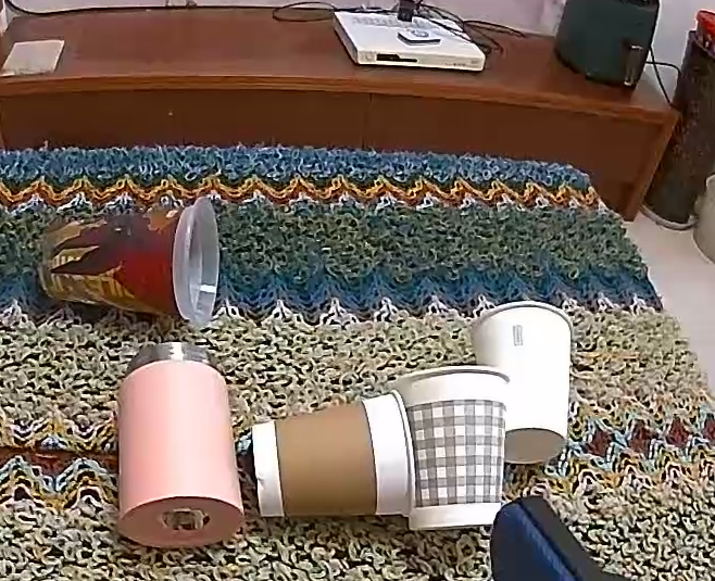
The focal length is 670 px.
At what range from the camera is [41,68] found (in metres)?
1.278

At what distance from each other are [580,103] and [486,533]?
1415 mm

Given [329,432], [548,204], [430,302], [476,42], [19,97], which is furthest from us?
[476,42]

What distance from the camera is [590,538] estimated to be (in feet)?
1.288

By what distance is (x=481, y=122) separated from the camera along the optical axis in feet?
5.050

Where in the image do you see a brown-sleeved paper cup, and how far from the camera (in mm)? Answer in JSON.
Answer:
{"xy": [329, 456], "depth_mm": 341}

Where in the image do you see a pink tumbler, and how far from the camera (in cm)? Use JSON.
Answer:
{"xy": [179, 458], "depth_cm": 31.6}

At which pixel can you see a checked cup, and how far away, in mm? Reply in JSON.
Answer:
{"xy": [460, 445], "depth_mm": 350}

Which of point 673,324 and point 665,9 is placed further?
point 665,9

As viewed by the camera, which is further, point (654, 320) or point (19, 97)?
point (19, 97)

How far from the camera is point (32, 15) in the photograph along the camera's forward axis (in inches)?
58.57

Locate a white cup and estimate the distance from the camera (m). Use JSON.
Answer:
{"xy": [525, 375], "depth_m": 0.403}

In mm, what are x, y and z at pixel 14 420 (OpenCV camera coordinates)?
(-214, 83, 376)

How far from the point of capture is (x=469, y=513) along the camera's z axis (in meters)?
0.340

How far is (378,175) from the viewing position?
2.063 feet

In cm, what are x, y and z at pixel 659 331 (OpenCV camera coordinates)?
(26.5, 3.3, 53.9)

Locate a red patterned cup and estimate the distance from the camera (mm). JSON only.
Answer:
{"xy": [134, 266], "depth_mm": 411}

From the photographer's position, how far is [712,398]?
49.9 cm

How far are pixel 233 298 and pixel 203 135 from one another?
1013 mm

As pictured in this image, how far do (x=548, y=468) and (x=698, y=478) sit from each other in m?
0.132

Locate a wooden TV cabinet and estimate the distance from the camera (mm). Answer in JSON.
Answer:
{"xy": [313, 98], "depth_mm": 1401}

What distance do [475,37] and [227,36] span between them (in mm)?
668

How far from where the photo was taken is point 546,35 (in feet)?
6.055
